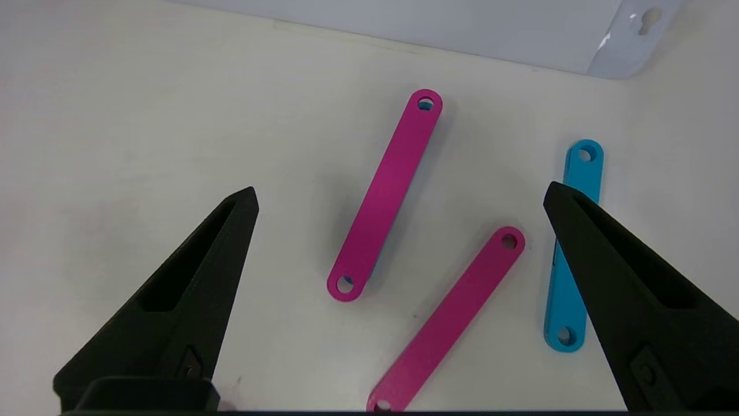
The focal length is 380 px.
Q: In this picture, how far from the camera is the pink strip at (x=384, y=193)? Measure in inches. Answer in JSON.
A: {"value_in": 8}
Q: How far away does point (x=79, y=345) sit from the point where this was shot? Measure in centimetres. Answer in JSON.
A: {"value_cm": 22}
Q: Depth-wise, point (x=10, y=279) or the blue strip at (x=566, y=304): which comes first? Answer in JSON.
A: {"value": "blue strip at (x=566, y=304)"}
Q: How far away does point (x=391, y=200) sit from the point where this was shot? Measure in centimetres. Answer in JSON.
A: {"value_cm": 21}
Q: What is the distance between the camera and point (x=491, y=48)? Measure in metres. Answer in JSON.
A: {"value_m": 0.23}
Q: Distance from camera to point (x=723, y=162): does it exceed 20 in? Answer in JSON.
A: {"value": false}
